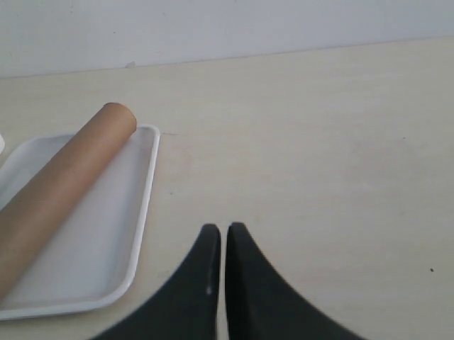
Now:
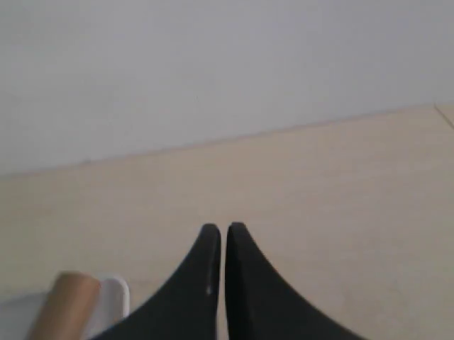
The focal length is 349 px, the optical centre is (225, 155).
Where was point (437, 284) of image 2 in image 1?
[439, 135]
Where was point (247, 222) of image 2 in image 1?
[266, 99]
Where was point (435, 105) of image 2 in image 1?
out of view
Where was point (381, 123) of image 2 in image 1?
[401, 48]
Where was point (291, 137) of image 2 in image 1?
[315, 55]
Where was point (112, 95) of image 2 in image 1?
out of view
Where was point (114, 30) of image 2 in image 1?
out of view
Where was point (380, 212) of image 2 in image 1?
[391, 96]
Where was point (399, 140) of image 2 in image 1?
[416, 57]
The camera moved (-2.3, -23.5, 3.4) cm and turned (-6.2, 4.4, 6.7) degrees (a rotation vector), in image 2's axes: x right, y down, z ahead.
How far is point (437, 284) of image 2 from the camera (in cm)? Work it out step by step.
Same point in image 1: (439, 135)
Lens distortion: small
Corrected for the turn = (439, 135) rotated by (6.2, -4.4, -6.7) degrees = (401, 76)
Shift in y = 76 - 284 = -208 px
Pixels from centre = 76 - 155 = -79 px
Depth = (focal length * move down - pixels from centre * move ahead) / shift = (349 * (-23.5) - (-79) * 3.4) / (-208) = (-8201.5 - (-268.6)) / (-208) = -7932.9 / (-208) = 38.1 cm
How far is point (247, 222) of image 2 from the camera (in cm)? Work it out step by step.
Same point in image 1: (266, 99)
Lens distortion: small
Corrected for the turn = (266, 99) rotated by (6.2, -4.4, -6.7) degrees = (231, 57)
Shift in y = 57 - 222 = -165 px
Pixels from centre = 57 - 155 = -98 px
Depth = (focal length * move down - pixels from centre * move ahead) / shift = (349 * (-23.5) - (-98) * 3.4) / (-165) = (-8201.5 - (-333.2)) / (-165) = -7868.3 / (-165) = 47.7 cm
